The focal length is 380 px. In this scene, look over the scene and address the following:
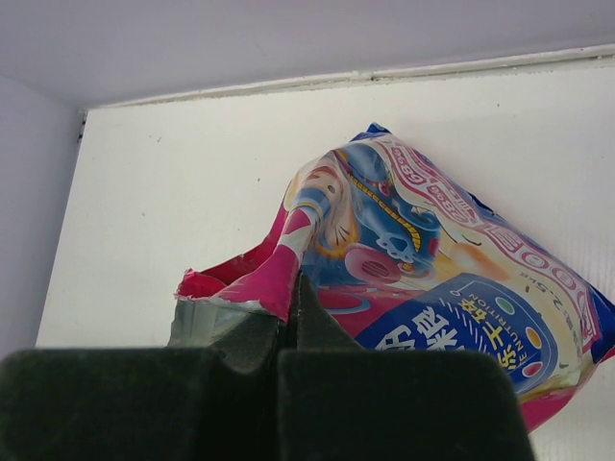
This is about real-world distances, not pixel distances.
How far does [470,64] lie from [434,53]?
0.04 metres

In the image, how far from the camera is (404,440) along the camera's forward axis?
0.03 metres

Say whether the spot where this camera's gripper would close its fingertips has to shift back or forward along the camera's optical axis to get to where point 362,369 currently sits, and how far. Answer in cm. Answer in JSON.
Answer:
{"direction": "back", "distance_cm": 11.6}

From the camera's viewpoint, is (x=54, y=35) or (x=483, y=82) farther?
(x=54, y=35)

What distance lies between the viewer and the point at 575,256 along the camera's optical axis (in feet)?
1.18

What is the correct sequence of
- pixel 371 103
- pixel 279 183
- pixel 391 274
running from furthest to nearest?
pixel 279 183 > pixel 371 103 > pixel 391 274

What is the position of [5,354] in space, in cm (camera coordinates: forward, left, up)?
(71.6, 58.5, -23.5)

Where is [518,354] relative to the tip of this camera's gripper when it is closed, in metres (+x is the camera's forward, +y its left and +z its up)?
(0.086, -0.137, -0.057)

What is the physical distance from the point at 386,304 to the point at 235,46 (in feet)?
1.46

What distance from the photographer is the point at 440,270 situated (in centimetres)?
26.4

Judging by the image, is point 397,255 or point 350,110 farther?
point 350,110

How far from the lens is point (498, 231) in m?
0.35

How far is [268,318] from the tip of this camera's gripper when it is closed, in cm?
4.9

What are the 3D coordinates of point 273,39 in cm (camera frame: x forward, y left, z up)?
(47.3, 4.6, 24.3)

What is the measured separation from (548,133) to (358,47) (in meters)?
0.24

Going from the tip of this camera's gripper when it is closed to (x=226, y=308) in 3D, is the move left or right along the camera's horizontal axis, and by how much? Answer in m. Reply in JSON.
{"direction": "left", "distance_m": 0.019}

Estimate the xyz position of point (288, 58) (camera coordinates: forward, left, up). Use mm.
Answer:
(507, 29, 236)

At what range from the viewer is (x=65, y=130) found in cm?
78.4

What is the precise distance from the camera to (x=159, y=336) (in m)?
0.57

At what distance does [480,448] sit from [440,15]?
453 millimetres

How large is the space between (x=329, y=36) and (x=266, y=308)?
432 mm

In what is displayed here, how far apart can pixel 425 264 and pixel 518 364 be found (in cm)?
8.3

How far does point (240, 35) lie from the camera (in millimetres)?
474

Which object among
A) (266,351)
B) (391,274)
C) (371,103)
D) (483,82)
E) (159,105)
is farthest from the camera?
(159,105)

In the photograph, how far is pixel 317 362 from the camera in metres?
0.03

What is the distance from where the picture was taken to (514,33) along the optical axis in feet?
1.29

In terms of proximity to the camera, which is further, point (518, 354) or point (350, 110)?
point (350, 110)
